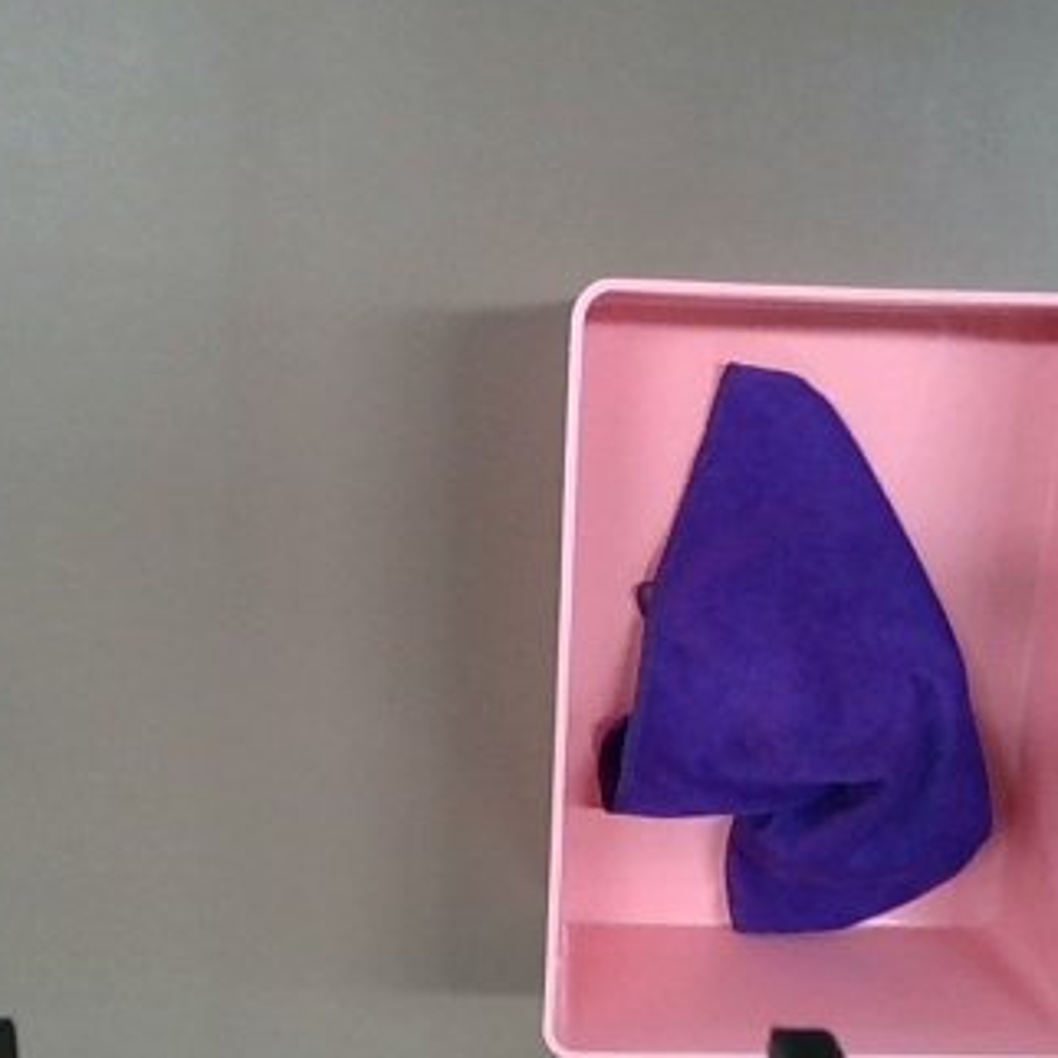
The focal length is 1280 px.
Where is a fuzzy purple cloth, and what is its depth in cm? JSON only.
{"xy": [800, 711], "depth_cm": 55.4}
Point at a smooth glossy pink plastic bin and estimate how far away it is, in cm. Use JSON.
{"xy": [1026, 425], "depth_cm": 56.7}
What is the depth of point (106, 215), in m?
0.543
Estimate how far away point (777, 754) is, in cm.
55.7
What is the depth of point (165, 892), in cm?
62.3
